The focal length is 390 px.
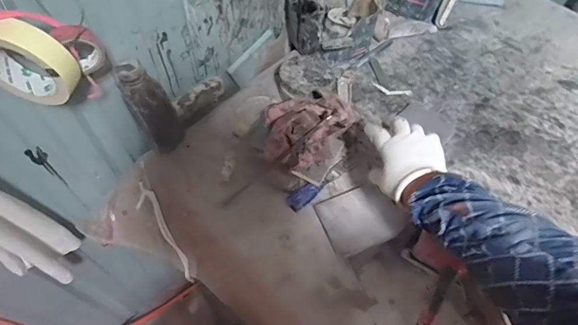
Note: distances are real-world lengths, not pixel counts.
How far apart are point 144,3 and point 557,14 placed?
934mm

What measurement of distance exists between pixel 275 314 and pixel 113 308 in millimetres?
704

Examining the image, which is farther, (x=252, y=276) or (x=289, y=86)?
(x=289, y=86)

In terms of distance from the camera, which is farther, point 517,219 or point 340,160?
point 340,160

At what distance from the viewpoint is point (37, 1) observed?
45.8 centimetres

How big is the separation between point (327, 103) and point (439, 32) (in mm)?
382

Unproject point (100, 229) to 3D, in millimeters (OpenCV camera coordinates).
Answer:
(-331, 117, 683)

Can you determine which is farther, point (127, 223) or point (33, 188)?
point (127, 223)

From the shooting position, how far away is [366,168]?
2.213 ft

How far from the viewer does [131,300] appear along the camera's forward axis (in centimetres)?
112.5

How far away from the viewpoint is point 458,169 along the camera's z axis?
2.308 feet

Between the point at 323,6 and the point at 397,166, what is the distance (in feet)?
1.345

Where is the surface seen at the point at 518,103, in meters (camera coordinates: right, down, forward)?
(0.461, -0.119, 0.782)

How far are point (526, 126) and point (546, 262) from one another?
19.65 inches

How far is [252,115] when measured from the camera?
740mm

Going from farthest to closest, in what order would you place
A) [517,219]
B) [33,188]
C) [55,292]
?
[55,292]
[33,188]
[517,219]

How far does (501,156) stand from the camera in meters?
0.715

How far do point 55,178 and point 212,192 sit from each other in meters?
0.260

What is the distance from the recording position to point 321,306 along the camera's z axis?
0.575m

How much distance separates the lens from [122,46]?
586 mm

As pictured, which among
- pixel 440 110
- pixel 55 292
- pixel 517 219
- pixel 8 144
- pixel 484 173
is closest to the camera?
pixel 517 219

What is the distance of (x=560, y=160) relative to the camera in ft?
2.337

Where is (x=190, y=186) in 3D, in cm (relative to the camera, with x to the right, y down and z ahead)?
(-17.0, 4.2, 67.4)
